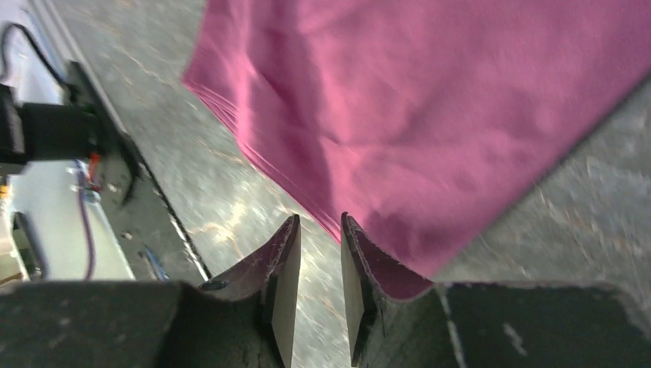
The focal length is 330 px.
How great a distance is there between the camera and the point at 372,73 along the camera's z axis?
17.5 cm

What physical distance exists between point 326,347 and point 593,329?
0.208 m

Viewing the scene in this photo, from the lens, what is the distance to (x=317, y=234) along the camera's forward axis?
210 mm

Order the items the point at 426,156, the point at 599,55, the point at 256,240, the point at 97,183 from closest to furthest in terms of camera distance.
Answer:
the point at 599,55 < the point at 426,156 < the point at 256,240 < the point at 97,183

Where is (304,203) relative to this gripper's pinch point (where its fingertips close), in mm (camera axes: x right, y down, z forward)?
(-10, -6, 47)

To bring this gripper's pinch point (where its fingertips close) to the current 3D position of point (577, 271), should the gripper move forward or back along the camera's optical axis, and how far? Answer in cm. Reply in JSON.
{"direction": "back", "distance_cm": 1.8}

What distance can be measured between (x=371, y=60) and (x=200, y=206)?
0.190 metres

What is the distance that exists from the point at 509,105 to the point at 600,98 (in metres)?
0.030

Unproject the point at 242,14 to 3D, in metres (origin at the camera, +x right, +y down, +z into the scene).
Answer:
(-0.052, -0.110, 0.212)

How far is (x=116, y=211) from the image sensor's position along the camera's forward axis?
37.4cm

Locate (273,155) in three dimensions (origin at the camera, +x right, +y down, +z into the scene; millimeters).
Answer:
(-29, -17, 193)

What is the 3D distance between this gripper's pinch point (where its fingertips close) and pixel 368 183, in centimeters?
4.7

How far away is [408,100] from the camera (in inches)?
6.51

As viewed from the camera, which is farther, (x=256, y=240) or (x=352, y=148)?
(x=256, y=240)

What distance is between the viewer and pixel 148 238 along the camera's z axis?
342 mm

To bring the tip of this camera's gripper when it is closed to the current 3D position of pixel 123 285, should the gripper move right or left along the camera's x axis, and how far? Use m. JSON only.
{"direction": "left", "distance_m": 0.019}

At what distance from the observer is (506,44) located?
0.451ft

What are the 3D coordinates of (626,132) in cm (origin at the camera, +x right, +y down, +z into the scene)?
(10.9, -1.9, 11.9)

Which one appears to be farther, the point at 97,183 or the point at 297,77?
the point at 97,183

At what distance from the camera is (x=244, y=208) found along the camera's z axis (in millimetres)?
250

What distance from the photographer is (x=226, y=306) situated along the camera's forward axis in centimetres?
4.3

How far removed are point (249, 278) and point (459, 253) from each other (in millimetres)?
115

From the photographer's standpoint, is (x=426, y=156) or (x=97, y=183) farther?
(x=97, y=183)

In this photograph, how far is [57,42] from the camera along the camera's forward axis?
17.52 inches

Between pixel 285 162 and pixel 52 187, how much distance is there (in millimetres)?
528

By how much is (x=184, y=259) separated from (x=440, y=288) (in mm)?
314

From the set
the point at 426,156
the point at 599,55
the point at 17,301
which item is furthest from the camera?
the point at 426,156
